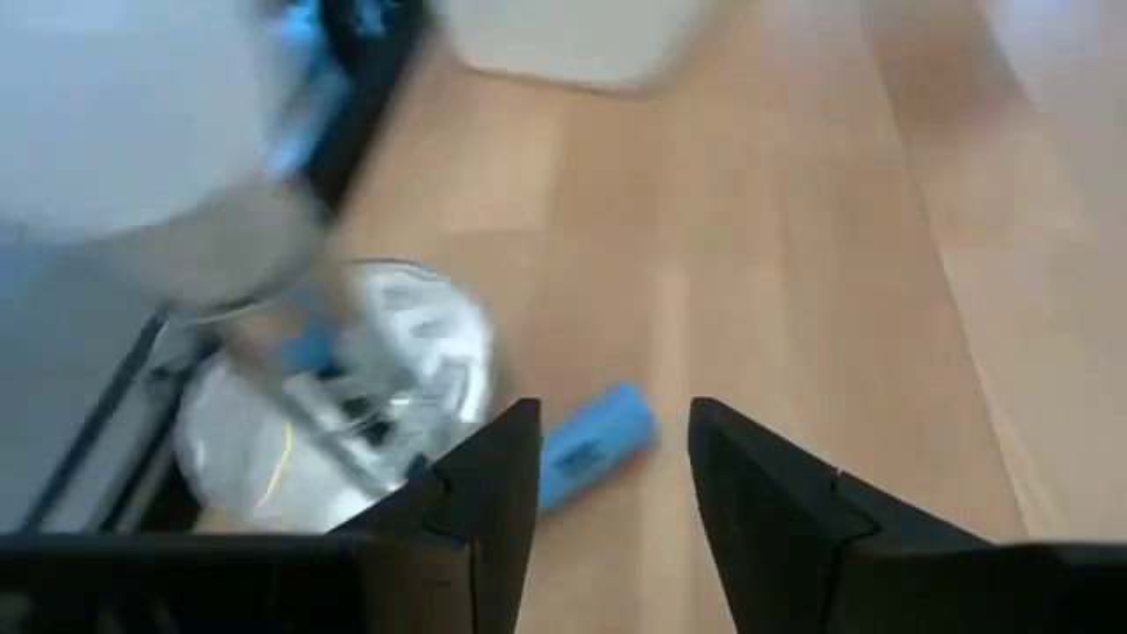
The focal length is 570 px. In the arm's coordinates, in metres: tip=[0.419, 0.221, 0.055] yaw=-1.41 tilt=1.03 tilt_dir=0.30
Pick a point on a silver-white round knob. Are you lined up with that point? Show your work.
Silver-white round knob: pixel (344, 414)
Going straight down, the gripper lands at: (657, 525)
Error right in the picture ~ -0.083 m
Error up in the picture ~ 0.028 m
Picture right, in the arm's axes = (cos(yaw), sin(yaw)) = (cos(-1.41), sin(-1.41)) = (0.160, -0.987)
Picture up, in the arm's axes = (-sin(yaw), cos(yaw)) = (0.987, 0.160)
Move = error right * picture right + error up * picture up = -0.083 * (0.160, -0.987) + 0.028 * (0.987, 0.160) = (0.014, 0.086) m
New position = tip + move = (0.419, 0.221) + (0.014, 0.086) = (0.433, 0.307) m
Distance to move = sqrt(0.014**2 + 0.086**2) = 0.087 m
Lined up (within 0.02 m)? 0.087 >= 0.02, so no
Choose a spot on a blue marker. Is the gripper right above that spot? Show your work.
Blue marker: pixel (592, 448)
Going straight down, the gripper lands at: (657, 525)
Error right in the picture ~ -0.015 m
Error up in the picture ~ 0.020 m
Picture right, in the arm's axes = (cos(yaw), sin(yaw)) = (cos(-1.41), sin(-1.41)) = (0.160, -0.987)
Picture up, in the arm's axes = (-sin(yaw), cos(yaw)) = (0.987, 0.160)
Move = error right * picture right + error up * picture up = -0.015 * (0.160, -0.987) + 0.020 * (0.987, 0.160) = (0.017, 0.018) m
New position = tip + move = (0.419, 0.221) + (0.017, 0.018) = (0.436, 0.239) m
Distance to move = sqrt(0.017**2 + 0.018**2) = 0.025 m
Lined up (within 0.02 m)? 0.025 >= 0.02, so no
